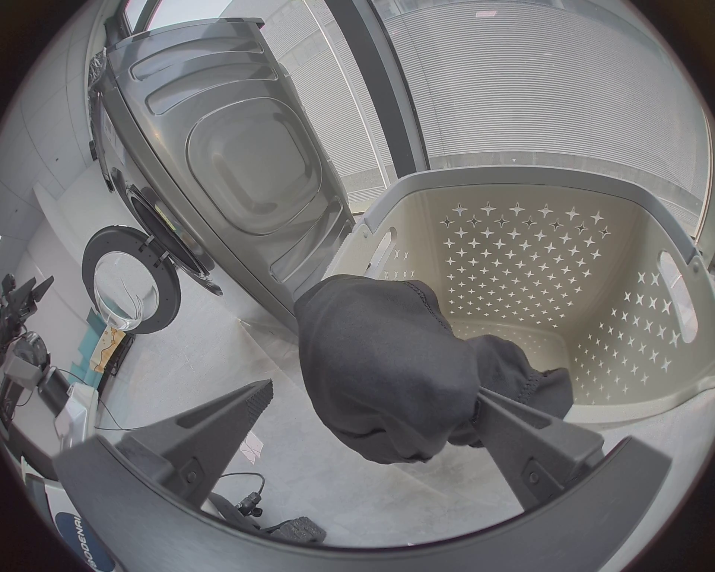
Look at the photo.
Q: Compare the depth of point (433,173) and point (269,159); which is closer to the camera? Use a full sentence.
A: Of point (433,173) and point (269,159), nearest the camera position is point (433,173).
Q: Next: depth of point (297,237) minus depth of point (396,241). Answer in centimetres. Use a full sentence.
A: The depth gap between point (396,241) and the farther point (297,237) is 14.8 centimetres.
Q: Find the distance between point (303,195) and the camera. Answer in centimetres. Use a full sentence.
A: The distance between the camera and point (303,195) comes out to 40.9 centimetres.
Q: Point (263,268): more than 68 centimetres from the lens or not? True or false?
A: false
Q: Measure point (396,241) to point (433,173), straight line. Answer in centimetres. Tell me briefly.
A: Straight-line distance, point (396,241) to point (433,173): 10.7 centimetres.
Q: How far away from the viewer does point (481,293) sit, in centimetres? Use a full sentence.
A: Measured from the camera, point (481,293) is 35.1 centimetres away.
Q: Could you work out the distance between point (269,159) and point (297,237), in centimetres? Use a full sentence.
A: As the crow flies, point (269,159) to point (297,237) is 17.3 centimetres.
